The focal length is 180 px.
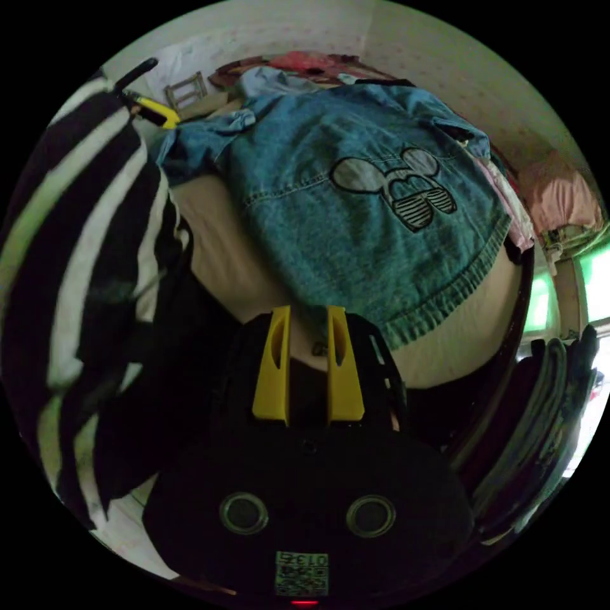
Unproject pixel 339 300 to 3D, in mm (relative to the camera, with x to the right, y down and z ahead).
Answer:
(38, -12, 205)

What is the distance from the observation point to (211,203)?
22.9 centimetres

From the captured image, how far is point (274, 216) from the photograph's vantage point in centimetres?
20.4

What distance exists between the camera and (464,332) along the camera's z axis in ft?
0.744

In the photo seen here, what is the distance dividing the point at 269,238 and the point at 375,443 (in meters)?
0.208

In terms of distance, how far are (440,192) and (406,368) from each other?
0.337 meters

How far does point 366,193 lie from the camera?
227 millimetres

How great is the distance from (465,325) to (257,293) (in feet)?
1.080

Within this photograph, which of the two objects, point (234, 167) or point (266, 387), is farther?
point (234, 167)

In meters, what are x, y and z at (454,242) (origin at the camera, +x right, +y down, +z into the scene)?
(0.250, -0.116, 0.229)

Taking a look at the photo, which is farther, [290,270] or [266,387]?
[290,270]

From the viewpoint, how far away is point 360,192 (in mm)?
227

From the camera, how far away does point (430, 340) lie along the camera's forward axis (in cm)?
22.1

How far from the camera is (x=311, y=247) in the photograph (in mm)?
210

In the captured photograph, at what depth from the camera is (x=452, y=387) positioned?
0.726 feet

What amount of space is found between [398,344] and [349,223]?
17.2 cm

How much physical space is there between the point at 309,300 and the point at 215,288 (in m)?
0.129

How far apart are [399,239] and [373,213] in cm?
5.3

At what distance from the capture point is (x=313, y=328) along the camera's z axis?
211mm

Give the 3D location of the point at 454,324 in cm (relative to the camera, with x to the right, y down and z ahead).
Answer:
(23.2, 2.1, 22.5)
